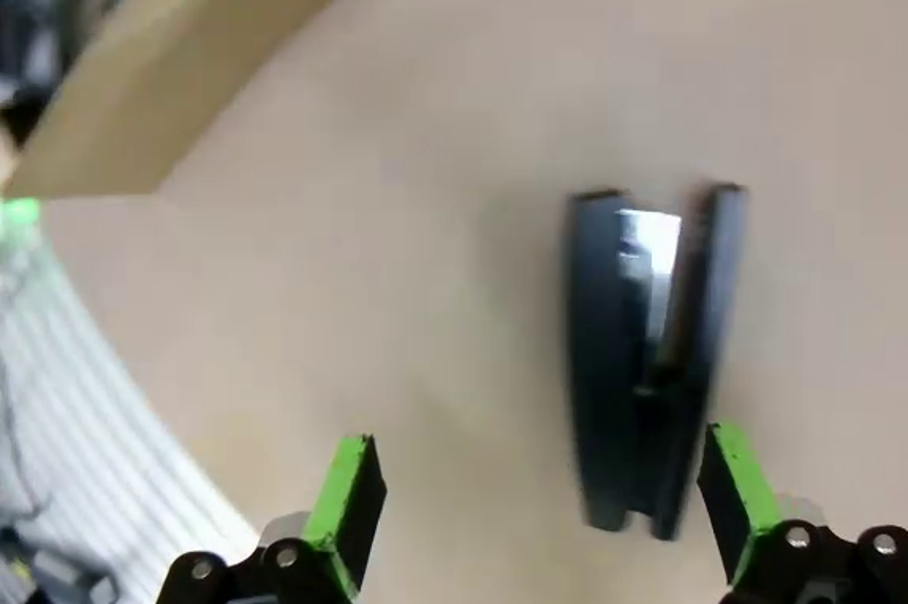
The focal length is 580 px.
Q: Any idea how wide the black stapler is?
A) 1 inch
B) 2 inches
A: B)
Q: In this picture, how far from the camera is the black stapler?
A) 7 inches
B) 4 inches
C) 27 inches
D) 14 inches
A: A)
